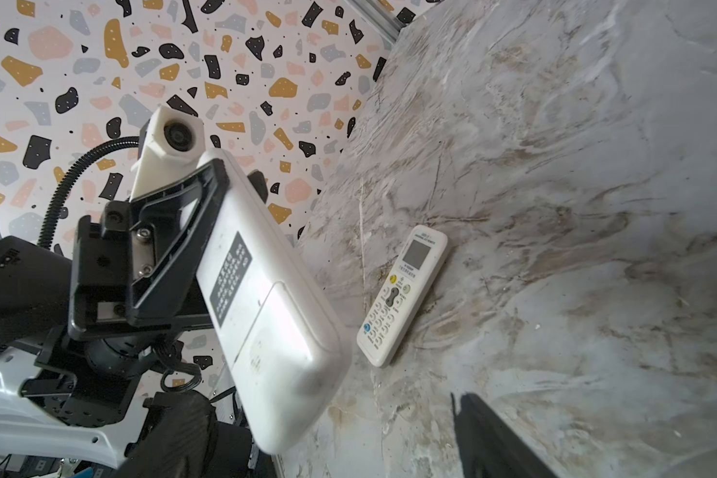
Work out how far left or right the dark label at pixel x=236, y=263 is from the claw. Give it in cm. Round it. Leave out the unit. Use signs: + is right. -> -4
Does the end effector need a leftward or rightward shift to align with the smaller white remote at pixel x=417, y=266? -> right
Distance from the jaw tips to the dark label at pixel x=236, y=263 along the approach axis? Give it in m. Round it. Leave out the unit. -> 0.05
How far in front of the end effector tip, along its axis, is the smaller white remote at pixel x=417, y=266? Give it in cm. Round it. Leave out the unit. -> 20
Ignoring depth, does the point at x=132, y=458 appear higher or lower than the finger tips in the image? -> lower
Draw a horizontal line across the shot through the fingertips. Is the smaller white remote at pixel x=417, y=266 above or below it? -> above
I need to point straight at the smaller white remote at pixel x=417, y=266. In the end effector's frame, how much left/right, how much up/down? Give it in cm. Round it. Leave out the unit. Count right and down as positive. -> [8, 8]
